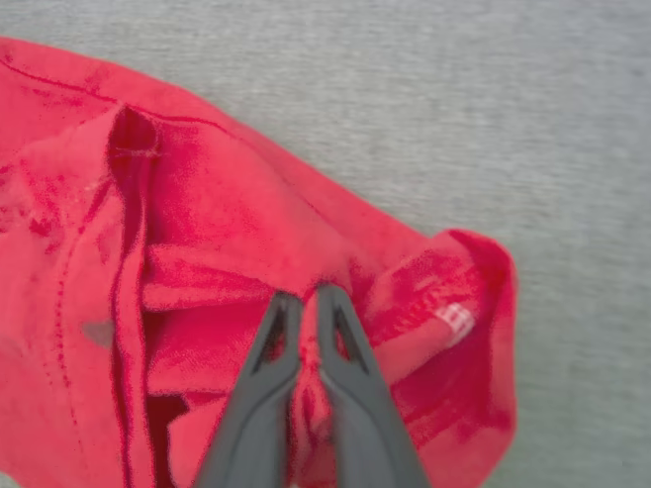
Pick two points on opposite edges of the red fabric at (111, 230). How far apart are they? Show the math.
True span ≈ 12.9 cm
Edge pixels: (13, 476), (170, 86)
Span in the image = √((170 − 13)² + (476 − 86)²) = 420 px
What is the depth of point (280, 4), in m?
0.171
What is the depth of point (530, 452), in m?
0.127
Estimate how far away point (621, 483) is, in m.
0.122
